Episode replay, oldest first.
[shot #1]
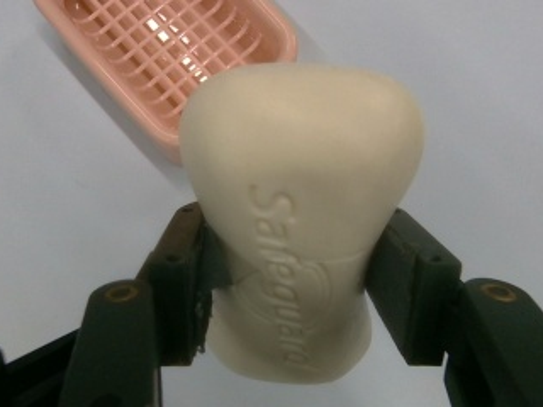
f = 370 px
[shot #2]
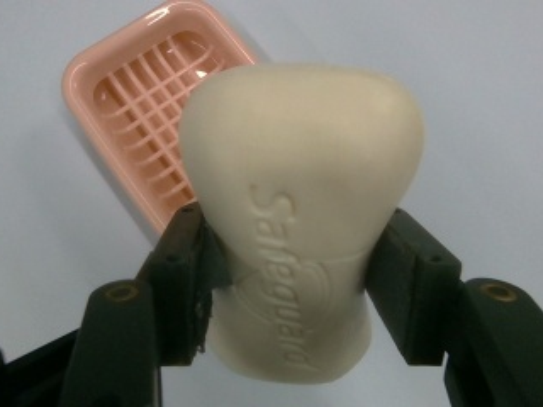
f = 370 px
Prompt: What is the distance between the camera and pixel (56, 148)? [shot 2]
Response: About 18.7 centimetres

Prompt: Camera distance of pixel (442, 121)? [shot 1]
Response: About 20.7 centimetres

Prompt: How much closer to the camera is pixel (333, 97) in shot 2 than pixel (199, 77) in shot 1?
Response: 11.9 centimetres

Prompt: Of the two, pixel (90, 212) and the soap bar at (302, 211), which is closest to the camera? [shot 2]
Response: The soap bar at (302, 211)

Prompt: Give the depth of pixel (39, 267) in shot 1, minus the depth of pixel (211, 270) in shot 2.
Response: 9.4 centimetres

